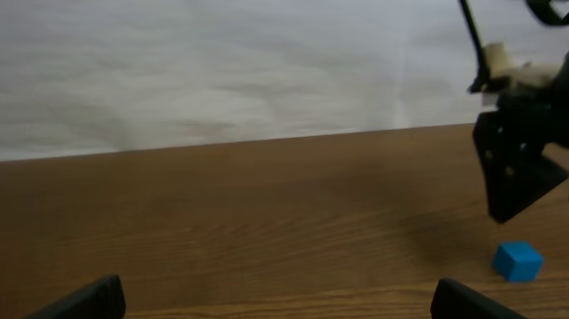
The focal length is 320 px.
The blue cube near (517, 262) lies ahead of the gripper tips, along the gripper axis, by 17 centimeters.
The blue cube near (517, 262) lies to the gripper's right.
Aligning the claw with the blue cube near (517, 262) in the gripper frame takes 21 centimeters right and 13 centimeters down.
